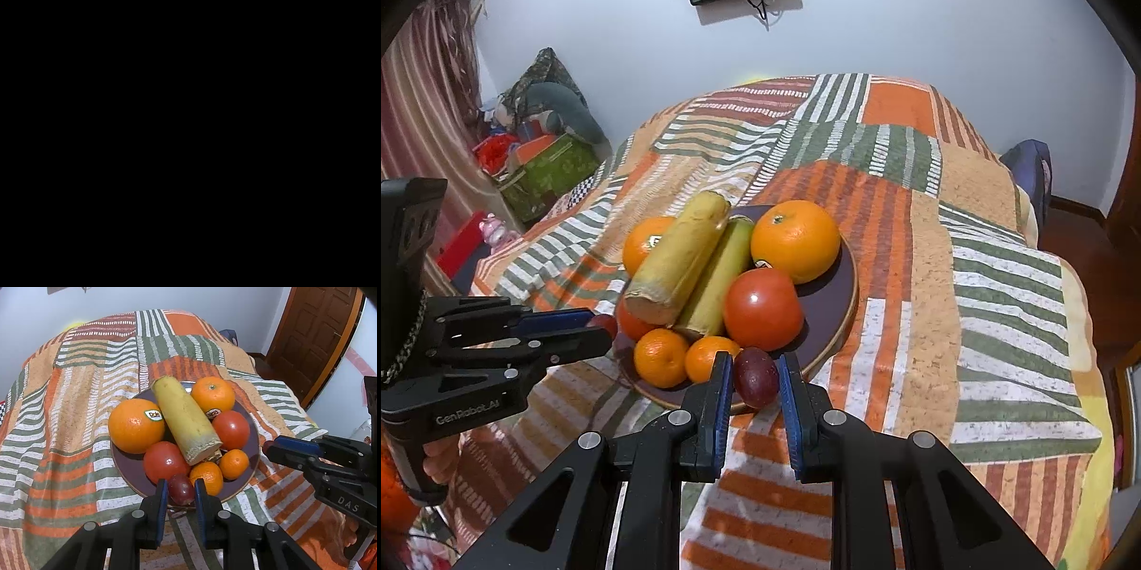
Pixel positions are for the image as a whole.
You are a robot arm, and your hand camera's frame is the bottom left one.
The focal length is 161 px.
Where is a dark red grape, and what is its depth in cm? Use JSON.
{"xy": [181, 489], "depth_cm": 11.6}
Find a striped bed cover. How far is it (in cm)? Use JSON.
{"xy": [64, 431], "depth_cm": 18.4}
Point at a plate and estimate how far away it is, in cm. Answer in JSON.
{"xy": [129, 465], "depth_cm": 17.3}
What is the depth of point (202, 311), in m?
1.031
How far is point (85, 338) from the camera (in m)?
0.276
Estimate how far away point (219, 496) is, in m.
0.160
